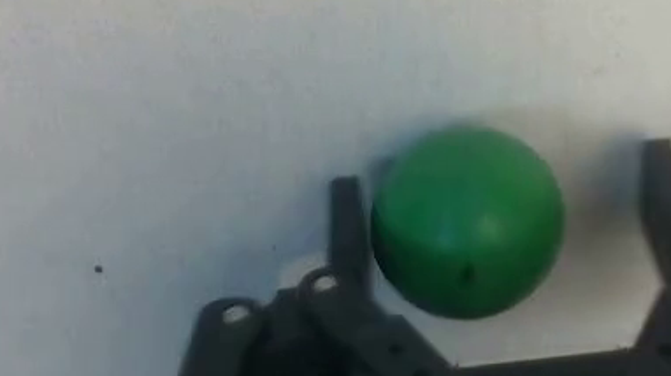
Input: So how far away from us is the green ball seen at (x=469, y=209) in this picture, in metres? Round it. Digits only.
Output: 0.22
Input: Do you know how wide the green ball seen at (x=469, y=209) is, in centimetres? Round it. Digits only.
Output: 4
